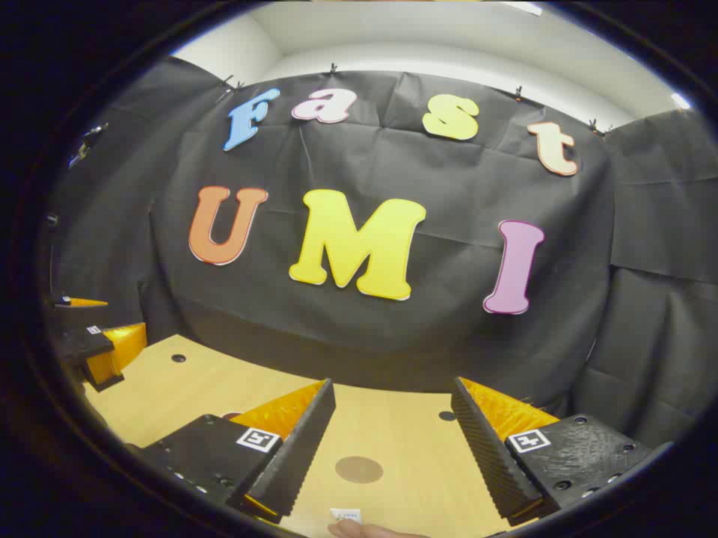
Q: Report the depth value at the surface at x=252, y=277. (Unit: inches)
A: about 27.6 inches
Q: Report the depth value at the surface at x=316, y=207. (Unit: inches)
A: about 26.8 inches
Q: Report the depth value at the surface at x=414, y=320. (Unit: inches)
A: about 24.7 inches
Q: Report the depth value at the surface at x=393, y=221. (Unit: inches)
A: about 25.3 inches
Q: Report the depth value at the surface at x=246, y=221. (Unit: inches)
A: about 28.1 inches
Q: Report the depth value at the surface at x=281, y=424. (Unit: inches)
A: about 3.3 inches
